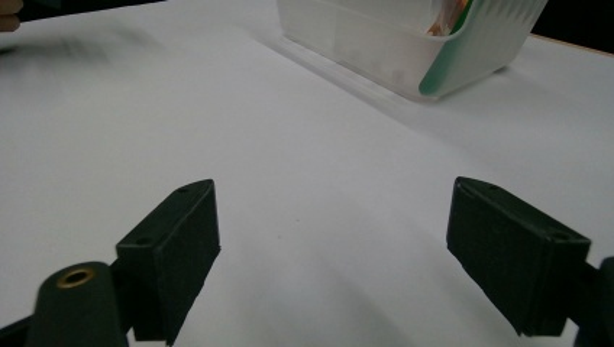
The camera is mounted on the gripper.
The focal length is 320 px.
The estimated depth of point (25,122) from the camera is 9.3 in.
The photo places point (270,210) at a depth of 6.6 in.
Judging by eye, point (242,242) is 6.0 in from the camera.
The camera sees the tub located at (375,46) at a depth of 9.8 in.
The distance between the lens and the packet located at (442,68) is 8.5 in.
